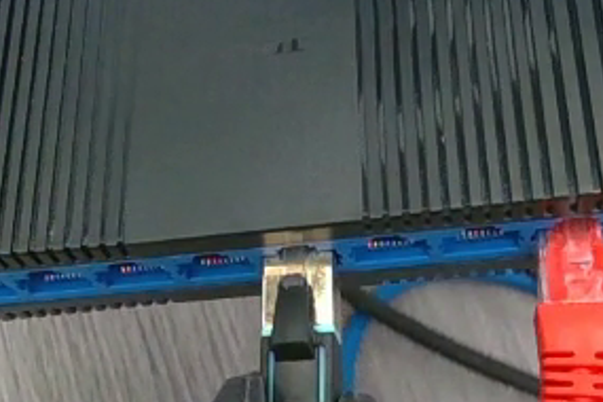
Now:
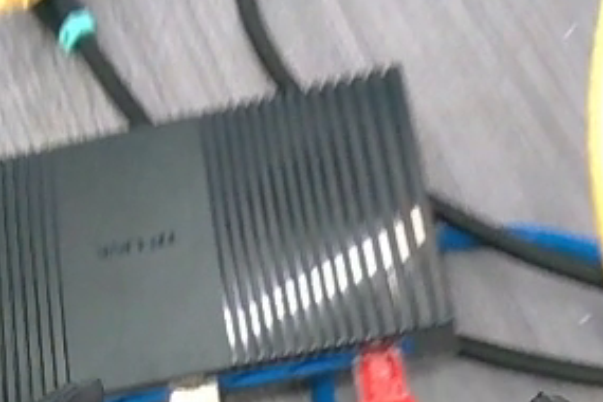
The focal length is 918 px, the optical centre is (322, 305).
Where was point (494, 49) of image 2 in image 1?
hidden
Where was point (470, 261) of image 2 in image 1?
[476, 293]
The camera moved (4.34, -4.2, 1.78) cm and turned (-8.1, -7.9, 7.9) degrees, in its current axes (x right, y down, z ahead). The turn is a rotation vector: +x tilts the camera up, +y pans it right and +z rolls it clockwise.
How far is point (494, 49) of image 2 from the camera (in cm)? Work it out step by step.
Same point in image 1: hidden, so can't triangulate
Depth by eye ≈ 28.9 cm
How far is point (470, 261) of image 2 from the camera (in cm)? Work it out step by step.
Same point in image 1: (476, 293)
Lens distortion: small
Corrected for the turn = (476, 293) rotated by (8.1, 7.9, -7.9) degrees = (600, 128)
Disparity in y = 128 - 261 = -133 px
Pixels from centre = 128 - 305 = -177 px
Depth = (focal length * move down - pixels from centre * move ahead) / disparity = (918 * (-4.2) - (-177) * 1.78) / (-133) = (-3855.6 - (-315.06)) / (-133) = -3540.54 / (-133) = 26.6 cm
